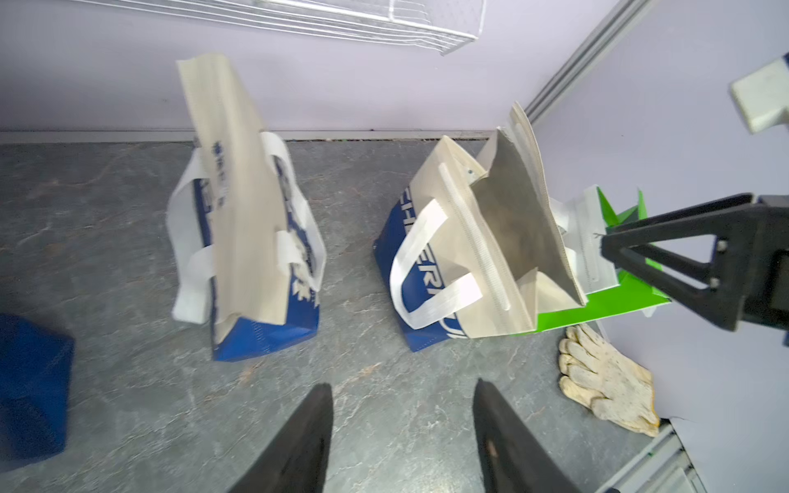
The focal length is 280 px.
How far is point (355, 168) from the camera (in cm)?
55.7
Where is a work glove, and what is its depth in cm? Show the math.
Position in the image: (606, 382)
Edges: (558, 347), (659, 422)
Size in the image = √((659 − 558)² + (422 − 347)²) = 126 px
Actual size ≈ 24.3 cm
Depth = focal length × actual size ÷ size in the image = 280 × 24.3 ÷ 126 = 54.0 cm
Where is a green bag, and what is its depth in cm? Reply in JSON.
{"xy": [634, 295], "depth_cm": 30.1}
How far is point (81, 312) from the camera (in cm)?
34.0
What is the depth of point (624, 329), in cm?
62.0
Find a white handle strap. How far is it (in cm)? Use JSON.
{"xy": [461, 293], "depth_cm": 27.9}
